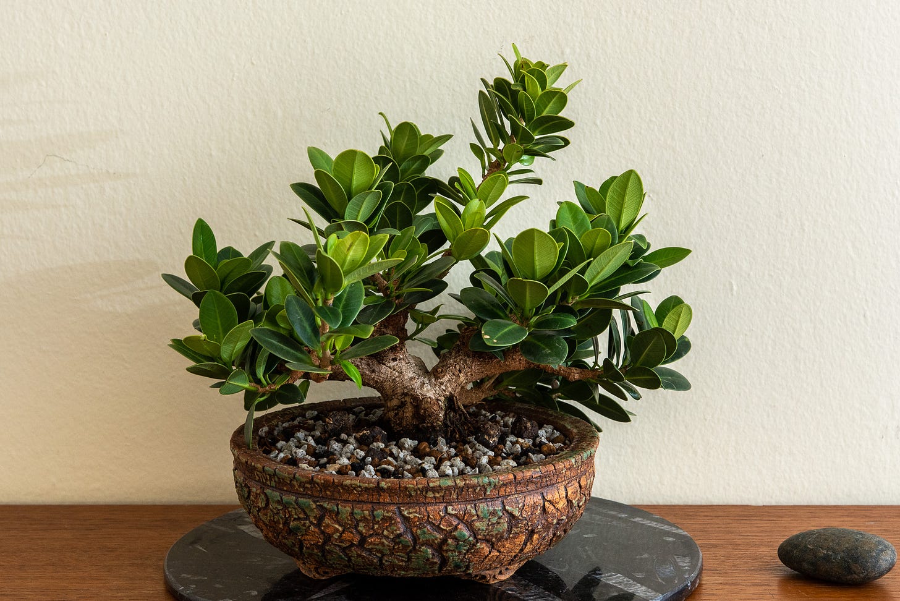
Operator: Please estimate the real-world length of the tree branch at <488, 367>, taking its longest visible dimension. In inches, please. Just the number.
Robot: 5.0
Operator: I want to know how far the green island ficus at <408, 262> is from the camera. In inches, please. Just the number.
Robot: 29.9
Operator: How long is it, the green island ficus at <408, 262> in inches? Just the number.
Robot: 14.0
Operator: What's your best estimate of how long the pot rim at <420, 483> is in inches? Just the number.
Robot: 9.2
